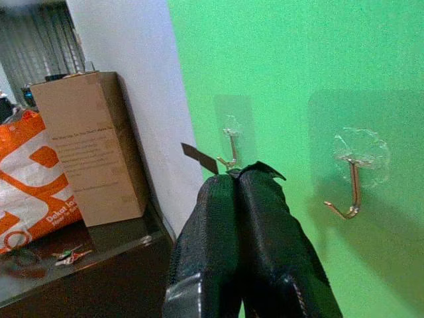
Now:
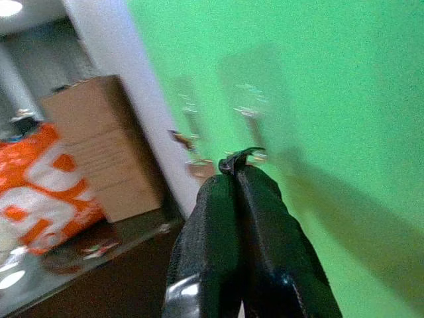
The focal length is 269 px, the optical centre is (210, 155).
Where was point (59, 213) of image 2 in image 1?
[29, 211]
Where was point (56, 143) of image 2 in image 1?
[38, 134]
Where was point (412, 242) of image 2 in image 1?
out of view
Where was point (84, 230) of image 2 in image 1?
[54, 232]
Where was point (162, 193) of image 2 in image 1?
[146, 201]
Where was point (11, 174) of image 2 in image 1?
out of view
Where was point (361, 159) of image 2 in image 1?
out of view
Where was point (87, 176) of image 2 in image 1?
[68, 174]
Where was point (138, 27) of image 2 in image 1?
[176, 31]
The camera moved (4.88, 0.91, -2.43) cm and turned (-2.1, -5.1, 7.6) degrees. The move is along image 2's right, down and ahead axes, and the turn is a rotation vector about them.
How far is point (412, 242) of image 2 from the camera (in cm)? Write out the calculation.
Match in image 1: out of view, so can't triangulate
Depth by eye ≈ 7.6 cm
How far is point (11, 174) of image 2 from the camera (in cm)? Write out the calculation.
Match in image 1: out of view, so can't triangulate
Depth by eye ≈ 75.5 cm
